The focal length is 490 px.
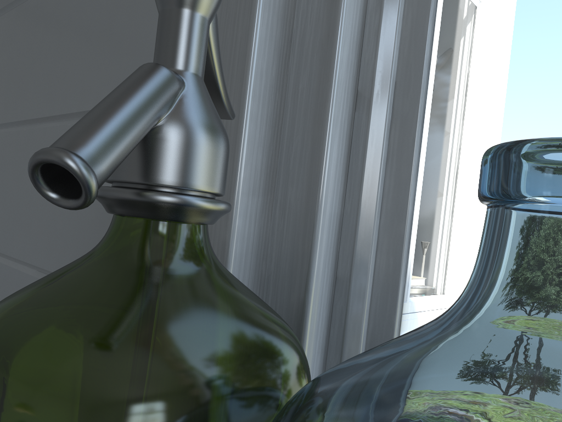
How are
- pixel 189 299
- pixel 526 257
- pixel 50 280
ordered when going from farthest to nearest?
pixel 526 257 → pixel 189 299 → pixel 50 280

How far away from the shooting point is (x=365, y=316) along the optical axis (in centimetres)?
28

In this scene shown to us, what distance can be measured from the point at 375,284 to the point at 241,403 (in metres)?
3.59

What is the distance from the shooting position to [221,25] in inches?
11.5

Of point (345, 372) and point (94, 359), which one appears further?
point (94, 359)

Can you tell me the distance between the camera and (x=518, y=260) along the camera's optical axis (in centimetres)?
710

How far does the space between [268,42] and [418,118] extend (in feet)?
0.32

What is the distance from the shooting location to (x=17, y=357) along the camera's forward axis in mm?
3004

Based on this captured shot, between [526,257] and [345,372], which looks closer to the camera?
[345,372]

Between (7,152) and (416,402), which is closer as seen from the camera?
(7,152)

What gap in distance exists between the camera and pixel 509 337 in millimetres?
6609

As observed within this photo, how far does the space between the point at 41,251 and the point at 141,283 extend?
3.03 metres

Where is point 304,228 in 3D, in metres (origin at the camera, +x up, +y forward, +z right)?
(0.00, 0.28, 0.01)

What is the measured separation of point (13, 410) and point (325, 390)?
236 cm

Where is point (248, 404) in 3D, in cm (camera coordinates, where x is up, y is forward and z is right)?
(-135, 355, -24)

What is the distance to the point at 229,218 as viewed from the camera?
27 cm

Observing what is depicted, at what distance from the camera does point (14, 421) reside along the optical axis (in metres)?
2.97

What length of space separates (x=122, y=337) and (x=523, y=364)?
534 centimetres

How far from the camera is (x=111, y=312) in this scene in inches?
134

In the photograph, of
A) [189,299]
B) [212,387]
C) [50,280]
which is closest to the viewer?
[50,280]

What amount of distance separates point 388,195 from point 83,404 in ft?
12.7

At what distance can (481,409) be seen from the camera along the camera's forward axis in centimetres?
670

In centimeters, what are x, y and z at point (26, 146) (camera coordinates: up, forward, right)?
(8, 52, -27)
